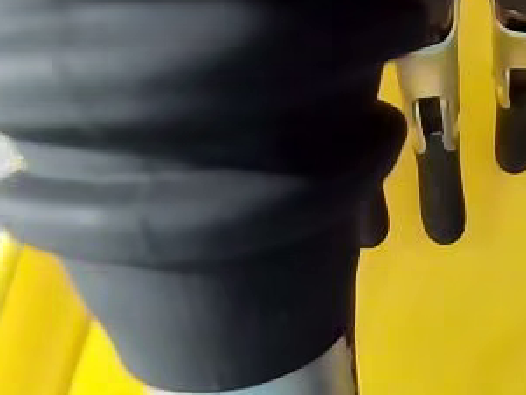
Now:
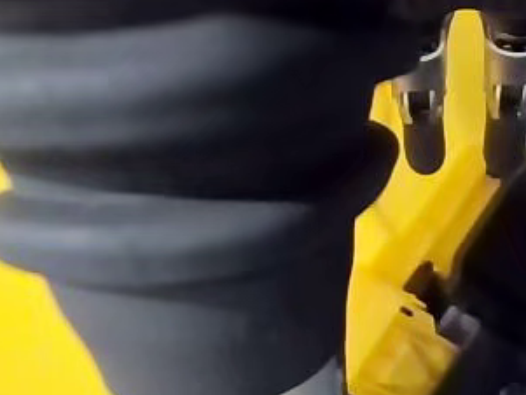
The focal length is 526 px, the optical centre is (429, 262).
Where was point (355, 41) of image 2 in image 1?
on the gripper
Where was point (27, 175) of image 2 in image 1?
on the gripper
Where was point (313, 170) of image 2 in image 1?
on the gripper
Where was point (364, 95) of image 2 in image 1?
on the gripper
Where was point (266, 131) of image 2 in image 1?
on the gripper
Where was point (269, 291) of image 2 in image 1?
on the gripper
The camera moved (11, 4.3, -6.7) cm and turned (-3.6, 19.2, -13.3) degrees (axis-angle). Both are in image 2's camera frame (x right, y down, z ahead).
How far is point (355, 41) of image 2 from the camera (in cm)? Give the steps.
Same point in image 1: it moves with the camera, so can't triangulate
Estimated depth ~ 5.2 cm
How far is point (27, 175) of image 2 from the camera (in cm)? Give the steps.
Same point in image 1: it moves with the camera, so can't triangulate
Estimated depth ~ 5.1 cm
